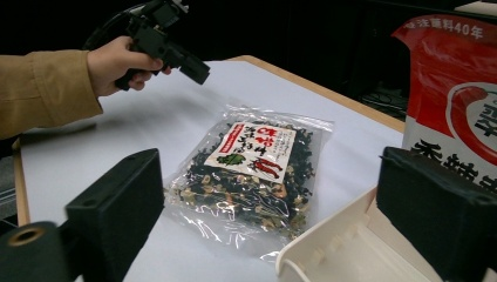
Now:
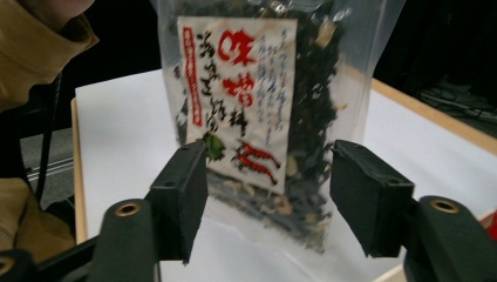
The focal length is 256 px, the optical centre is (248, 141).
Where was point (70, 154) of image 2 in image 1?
[10, 185]
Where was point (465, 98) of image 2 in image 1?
[398, 100]
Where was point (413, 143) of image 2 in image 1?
[343, 130]
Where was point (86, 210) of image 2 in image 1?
[30, 218]
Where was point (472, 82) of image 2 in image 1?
[402, 87]
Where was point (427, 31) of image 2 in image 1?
[359, 43]
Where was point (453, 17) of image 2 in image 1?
[378, 31]
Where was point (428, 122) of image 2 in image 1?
[355, 113]
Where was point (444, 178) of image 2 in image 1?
[368, 155]
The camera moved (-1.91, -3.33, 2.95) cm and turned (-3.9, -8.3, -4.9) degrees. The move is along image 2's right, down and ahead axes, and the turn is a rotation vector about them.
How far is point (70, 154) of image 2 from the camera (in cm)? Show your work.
Same point in image 1: (10, 185)
Lens distortion: small
Corrected for the turn = (10, 185) rotated by (3.9, 8.3, 4.9) degrees = (71, 147)
Shift in y = 147 - 154 = -7 px, too small to triangulate
Depth by eye ~ 131.7 cm
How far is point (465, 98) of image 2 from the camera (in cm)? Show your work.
Same point in image 1: (398, 100)
Lens distortion: small
Corrected for the turn = (398, 100) rotated by (3.9, 8.3, 4.9) degrees = (459, 93)
Shift in x = 459 - 465 = -6 px, too small to triangulate
Depth by eye ~ 173.2 cm
